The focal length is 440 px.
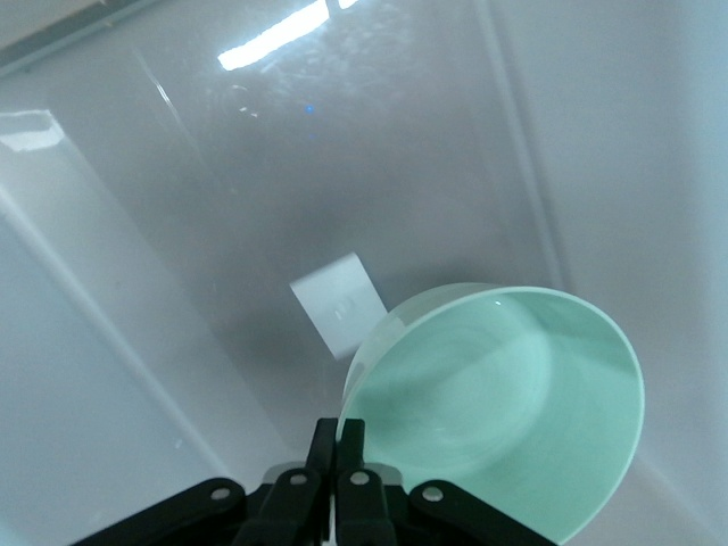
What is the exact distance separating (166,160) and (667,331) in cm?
27.0

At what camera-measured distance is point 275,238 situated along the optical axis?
201mm

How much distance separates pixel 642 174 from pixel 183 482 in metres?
0.29

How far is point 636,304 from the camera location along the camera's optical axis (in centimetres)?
23.5

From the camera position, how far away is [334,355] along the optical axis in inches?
9.01

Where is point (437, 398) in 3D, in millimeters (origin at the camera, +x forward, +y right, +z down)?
(208, 33, 57)

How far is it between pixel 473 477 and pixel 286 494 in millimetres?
125

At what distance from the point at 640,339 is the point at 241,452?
0.766 feet

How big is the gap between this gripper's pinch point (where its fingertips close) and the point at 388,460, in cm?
4.9

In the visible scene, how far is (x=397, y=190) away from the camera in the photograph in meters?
0.20

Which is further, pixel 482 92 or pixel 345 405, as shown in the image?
pixel 482 92

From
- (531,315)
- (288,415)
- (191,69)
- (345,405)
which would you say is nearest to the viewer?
(345,405)

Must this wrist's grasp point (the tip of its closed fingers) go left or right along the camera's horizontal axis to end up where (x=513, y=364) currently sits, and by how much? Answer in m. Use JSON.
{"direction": "right", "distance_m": 0.078}

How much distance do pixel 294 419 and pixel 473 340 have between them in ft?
0.36

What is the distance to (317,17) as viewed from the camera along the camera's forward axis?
167 mm

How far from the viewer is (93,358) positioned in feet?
0.71

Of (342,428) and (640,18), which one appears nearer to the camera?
(342,428)

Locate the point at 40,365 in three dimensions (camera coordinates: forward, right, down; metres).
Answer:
(0.214, -0.161, 0.043)

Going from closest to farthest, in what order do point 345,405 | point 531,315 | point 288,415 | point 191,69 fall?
point 345,405 → point 191,69 → point 531,315 → point 288,415

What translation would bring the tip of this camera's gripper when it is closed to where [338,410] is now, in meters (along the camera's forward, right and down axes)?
(0.080, -0.006, 0.011)

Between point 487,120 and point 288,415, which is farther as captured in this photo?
point 288,415

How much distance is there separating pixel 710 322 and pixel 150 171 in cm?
29.8

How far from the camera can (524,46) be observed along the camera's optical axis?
0.18 m

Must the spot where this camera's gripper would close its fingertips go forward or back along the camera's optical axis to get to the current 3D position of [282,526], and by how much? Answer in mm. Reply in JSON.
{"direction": "back", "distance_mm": 73}

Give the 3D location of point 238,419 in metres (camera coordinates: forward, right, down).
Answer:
(0.238, -0.070, 0.077)

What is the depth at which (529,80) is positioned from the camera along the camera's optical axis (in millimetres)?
182

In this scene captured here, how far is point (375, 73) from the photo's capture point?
0.17 meters
